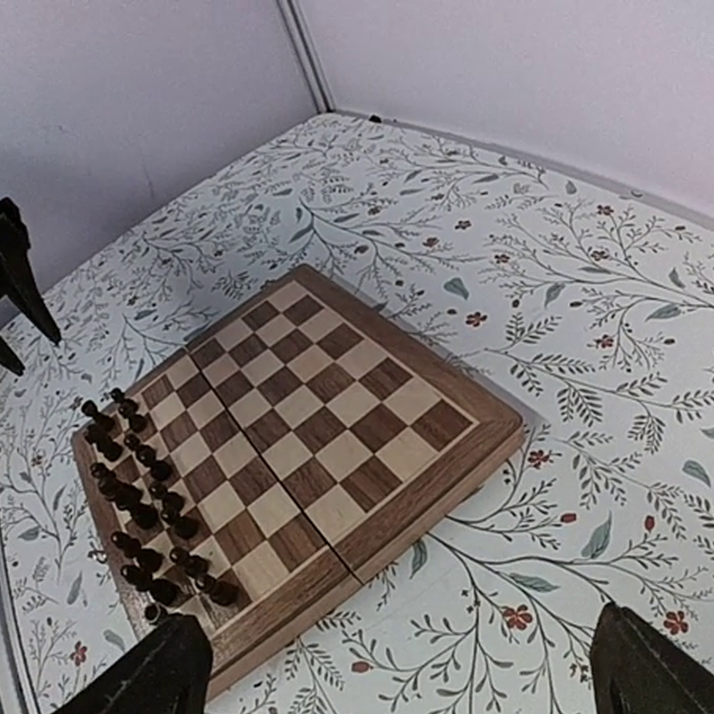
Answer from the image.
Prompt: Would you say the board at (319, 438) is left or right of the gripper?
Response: Left

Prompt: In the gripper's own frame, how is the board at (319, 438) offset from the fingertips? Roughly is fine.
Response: 2 inches left; 4 inches down; 10 inches forward

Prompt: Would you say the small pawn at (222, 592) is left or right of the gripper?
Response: Left

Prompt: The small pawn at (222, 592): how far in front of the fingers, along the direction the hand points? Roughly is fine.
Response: Approximately 6 inches

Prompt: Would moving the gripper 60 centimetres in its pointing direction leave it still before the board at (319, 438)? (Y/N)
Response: N

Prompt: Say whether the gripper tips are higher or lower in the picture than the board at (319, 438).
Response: Lower

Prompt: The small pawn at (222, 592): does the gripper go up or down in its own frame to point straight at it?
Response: Down

